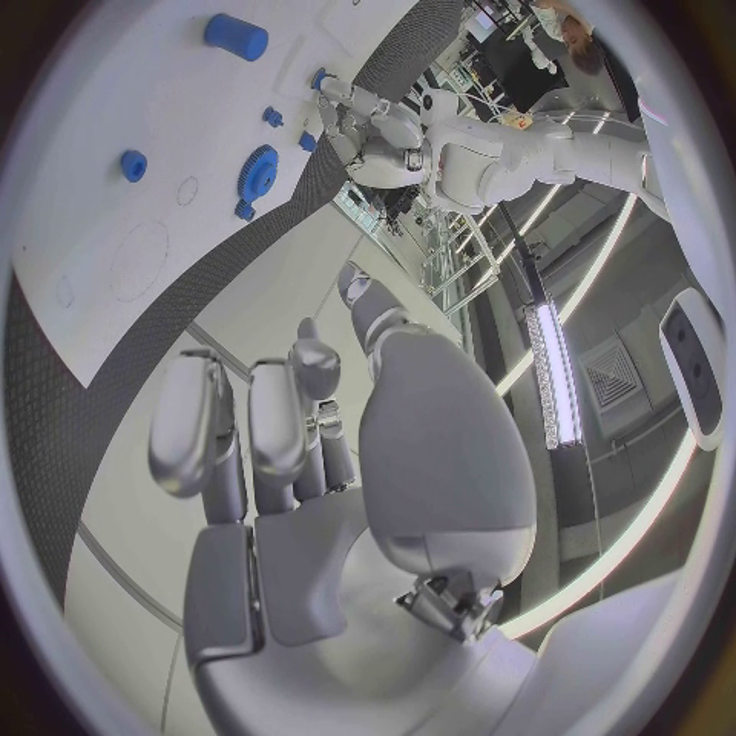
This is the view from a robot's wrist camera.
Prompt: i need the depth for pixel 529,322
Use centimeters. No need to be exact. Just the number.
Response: 54

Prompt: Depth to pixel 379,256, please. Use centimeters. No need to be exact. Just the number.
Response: 132

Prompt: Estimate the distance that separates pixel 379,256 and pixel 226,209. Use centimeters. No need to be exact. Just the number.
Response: 125

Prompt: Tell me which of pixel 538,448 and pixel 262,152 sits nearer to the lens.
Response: pixel 262,152

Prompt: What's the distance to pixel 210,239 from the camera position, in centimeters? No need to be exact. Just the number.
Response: 20

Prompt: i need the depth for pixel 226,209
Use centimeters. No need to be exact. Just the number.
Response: 19

